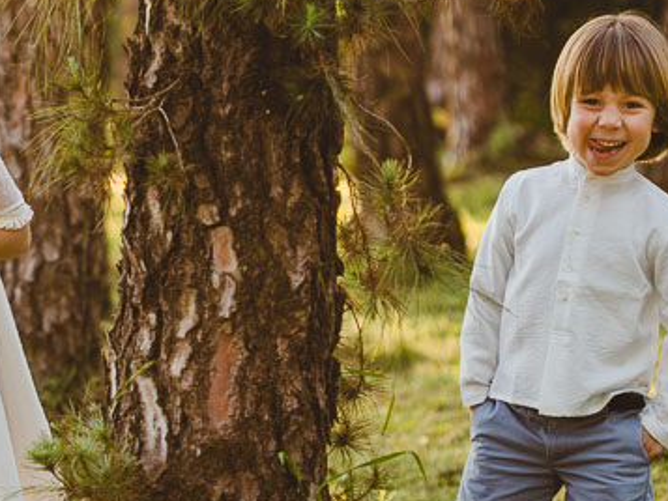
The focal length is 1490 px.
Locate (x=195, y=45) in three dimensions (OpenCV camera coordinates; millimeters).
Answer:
(-284, -419, 3054)

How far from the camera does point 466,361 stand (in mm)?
3475

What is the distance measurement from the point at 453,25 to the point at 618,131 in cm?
1355

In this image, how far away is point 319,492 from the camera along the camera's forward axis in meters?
3.15

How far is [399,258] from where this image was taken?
122 inches

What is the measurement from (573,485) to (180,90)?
1228 millimetres

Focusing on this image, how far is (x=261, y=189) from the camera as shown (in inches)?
121

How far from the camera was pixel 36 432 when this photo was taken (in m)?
3.73

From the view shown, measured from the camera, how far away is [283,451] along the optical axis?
3.09 meters

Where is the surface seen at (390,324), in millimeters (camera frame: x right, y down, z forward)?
(117, 159, 3238)

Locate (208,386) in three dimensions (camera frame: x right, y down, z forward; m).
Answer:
(-0.26, 0.28, 3.06)

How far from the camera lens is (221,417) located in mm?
3068

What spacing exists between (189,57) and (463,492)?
3.89 feet

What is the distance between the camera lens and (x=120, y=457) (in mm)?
3026

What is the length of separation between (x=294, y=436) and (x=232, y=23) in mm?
861

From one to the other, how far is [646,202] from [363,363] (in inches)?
28.6

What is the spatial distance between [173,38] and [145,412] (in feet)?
2.56

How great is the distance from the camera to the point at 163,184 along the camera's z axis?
3.04 metres
